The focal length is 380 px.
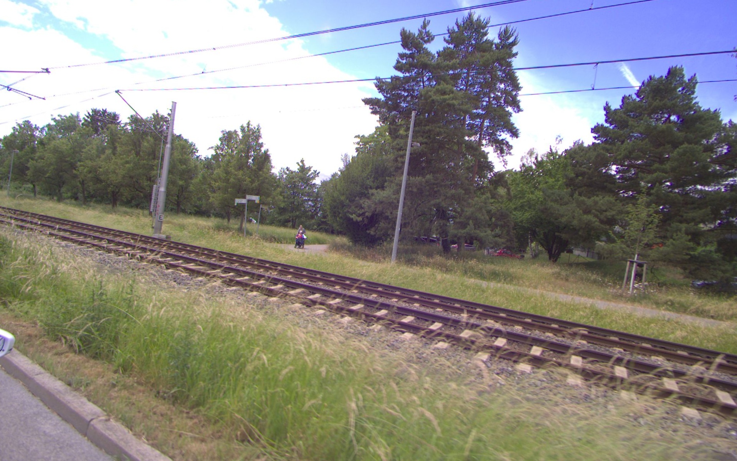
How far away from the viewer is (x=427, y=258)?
23.6m

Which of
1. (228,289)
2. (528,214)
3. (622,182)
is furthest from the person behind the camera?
(528,214)

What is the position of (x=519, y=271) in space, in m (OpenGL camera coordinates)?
(7.72, -1.52, -19.62)

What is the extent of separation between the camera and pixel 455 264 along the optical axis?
20387 millimetres

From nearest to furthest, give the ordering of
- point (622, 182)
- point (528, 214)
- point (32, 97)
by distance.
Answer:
1. point (32, 97)
2. point (622, 182)
3. point (528, 214)

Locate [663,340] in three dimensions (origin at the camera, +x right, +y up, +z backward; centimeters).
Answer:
(828, -270, -1068)

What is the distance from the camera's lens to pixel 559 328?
28.1 feet

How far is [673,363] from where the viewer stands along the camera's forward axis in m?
6.90

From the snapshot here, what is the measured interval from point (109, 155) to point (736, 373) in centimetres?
4904

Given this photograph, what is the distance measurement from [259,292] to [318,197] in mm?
55766

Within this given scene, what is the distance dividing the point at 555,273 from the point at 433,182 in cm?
886

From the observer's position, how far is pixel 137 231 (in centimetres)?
2479

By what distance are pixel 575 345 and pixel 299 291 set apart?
6439 millimetres

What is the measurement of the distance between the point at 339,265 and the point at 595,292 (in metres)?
12.5

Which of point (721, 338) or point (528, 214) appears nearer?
point (721, 338)

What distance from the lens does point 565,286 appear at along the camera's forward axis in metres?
19.1

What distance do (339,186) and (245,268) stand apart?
12787 millimetres

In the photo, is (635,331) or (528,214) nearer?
(635,331)

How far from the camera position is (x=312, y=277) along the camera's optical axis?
484 inches

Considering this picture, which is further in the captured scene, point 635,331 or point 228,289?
point 635,331

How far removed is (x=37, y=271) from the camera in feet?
15.0

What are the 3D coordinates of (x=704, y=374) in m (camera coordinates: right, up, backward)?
(5.69, -2.19, -6.43)

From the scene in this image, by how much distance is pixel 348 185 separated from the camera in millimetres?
25138
